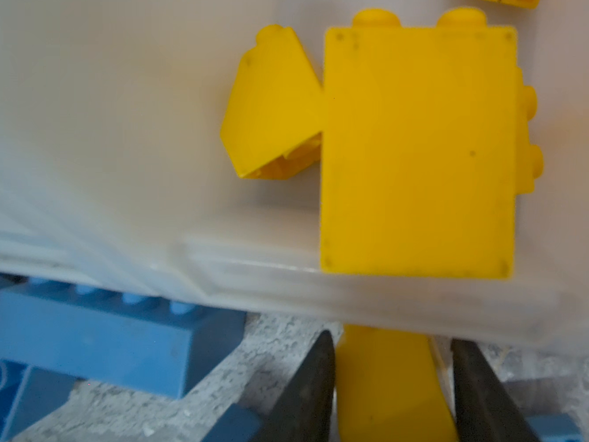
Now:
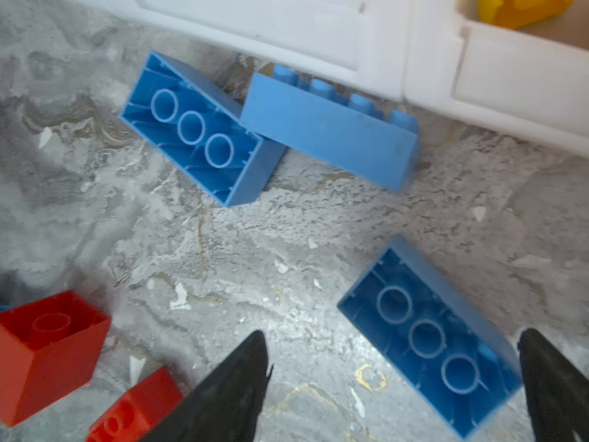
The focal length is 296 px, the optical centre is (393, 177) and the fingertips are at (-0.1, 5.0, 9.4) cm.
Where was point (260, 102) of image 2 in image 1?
[10, 324]
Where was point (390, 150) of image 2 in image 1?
[166, 354]
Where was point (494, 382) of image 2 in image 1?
out of view
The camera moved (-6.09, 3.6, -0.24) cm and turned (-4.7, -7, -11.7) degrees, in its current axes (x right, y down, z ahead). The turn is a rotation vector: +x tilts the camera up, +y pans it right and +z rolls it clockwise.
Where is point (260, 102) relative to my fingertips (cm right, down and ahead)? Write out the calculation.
Match in image 1: (10, 324)
Lens distortion: small
Corrected for the turn = (10, 324) rotated by (4.7, 7, 11.7) degrees = (86, 214)
Disparity in x = 86 - 260 = -174 px
Pixels from centre = 86 - 393 = -307 px
Depth = (focal length * move right - pixels from centre * move ahead) / disparity = (296 * (-6.09) - (-307) * (-0.24)) / (-174) = (-1802.64 - 73.68) / (-174) = -1876.32 / (-174) = 10.8 cm
Right of the camera ≈ -4.8 cm
Down from the camera ≈ -2.5 cm
From the fingertips = (right, down, depth) - fingertips = (-4.8, -2.5, 10.8) - (-0.1, 5.0, 9.4) = (-4.7, -7.5, 1.4) cm
Is that point where the fingertips would close? no
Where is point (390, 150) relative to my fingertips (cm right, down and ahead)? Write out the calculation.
Match in image 1: (166, 354)
Lens distortion: small
Corrected for the turn = (166, 354) rotated by (4.7, 7, 11.7) degrees = (201, 270)
Disparity in x = 201 - 390 = -189 px
Pixels from centre = 201 - 393 = -192 px
Depth = (focal length * move right - pixels from centre * move ahead) / disparity = (296 * (-6.09) - (-192) * (-0.24)) / (-189) = (-1802.64 - 46.08) / (-189) = -1848.72 / (-189) = 9.8 cm
Right of the camera = (x - centre x) * depth / focal length = (390 - 393) * 9.8 / 296 = -0.1 cm
Down from the camera = (y - centre y) * depth / focal length = (150 - 177) * 9.8 / 296 = -0.9 cm
From the fingertips = (right, down, depth) - fingertips = (-0.1, -0.9, 9.8) - (-0.1, 5.0, 9.4) = (0.0, -5.9, 0.4) cm
Is that point where the fingertips would close? no
